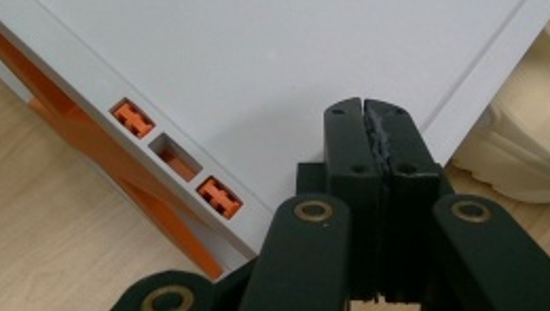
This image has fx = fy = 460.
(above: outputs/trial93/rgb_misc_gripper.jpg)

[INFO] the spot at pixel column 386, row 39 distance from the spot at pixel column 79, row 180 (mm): 208
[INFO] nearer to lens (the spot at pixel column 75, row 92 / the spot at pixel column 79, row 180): spot at pixel column 75, row 92
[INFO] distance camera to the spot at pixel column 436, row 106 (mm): 116
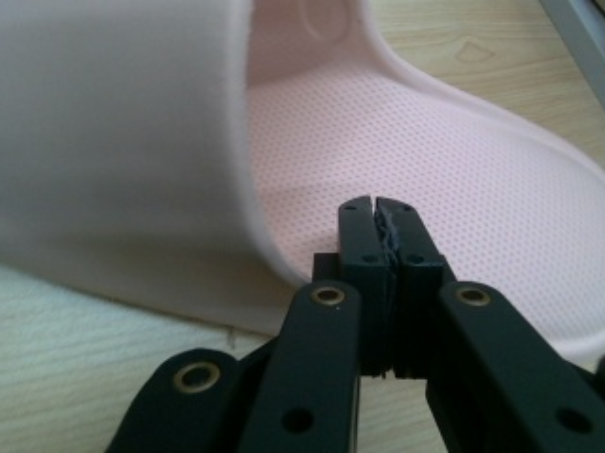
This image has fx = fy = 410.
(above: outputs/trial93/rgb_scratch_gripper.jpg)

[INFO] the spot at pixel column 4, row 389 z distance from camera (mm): 110
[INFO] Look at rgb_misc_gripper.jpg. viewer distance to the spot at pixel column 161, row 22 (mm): 106
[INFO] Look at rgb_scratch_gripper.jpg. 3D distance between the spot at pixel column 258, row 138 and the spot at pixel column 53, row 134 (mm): 66
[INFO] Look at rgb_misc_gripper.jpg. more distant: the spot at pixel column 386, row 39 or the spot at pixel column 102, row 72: spot at pixel column 386, row 39
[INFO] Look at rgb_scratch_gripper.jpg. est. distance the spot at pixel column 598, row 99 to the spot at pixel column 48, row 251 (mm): 233
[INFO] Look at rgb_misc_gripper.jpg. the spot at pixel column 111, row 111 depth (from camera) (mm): 102
